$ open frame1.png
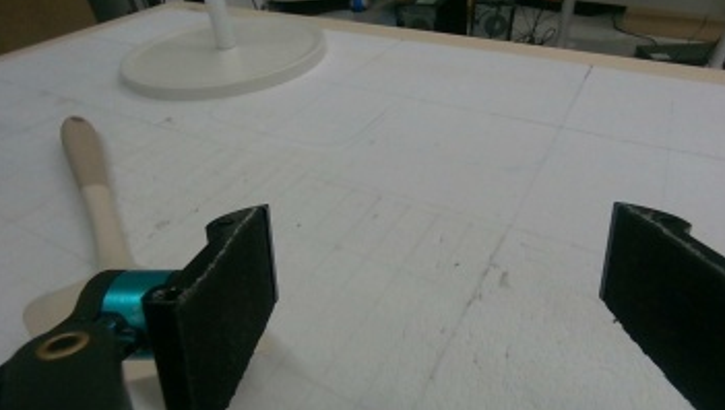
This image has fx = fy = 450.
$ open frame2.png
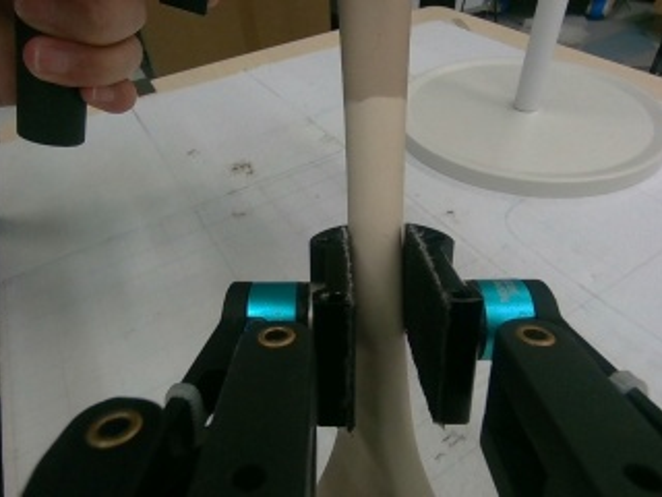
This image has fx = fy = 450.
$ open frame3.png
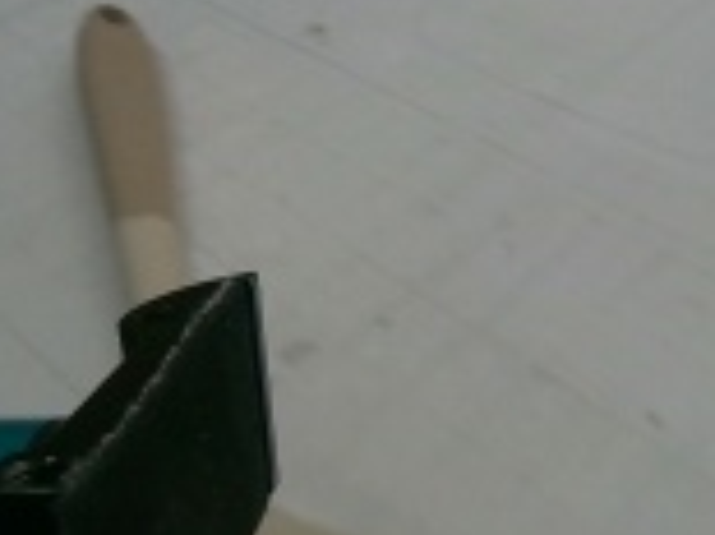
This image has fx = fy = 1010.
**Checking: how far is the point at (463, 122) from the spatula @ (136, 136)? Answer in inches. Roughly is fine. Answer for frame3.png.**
4 in.

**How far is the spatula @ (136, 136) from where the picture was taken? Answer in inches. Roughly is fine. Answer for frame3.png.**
12 in.

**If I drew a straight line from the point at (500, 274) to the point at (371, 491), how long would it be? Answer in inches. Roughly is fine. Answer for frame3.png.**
3 in.

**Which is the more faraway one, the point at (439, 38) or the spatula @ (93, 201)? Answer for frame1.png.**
The point at (439, 38).

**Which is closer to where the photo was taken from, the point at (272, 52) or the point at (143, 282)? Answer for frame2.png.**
The point at (143, 282).

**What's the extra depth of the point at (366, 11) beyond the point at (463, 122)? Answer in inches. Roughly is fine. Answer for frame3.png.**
2 in.

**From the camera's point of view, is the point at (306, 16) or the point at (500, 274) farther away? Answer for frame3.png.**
The point at (306, 16).

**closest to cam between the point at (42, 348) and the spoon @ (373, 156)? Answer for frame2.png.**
The spoon @ (373, 156).

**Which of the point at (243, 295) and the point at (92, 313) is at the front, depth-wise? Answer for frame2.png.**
The point at (243, 295).

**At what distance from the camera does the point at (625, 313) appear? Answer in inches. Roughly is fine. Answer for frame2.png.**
9 in.

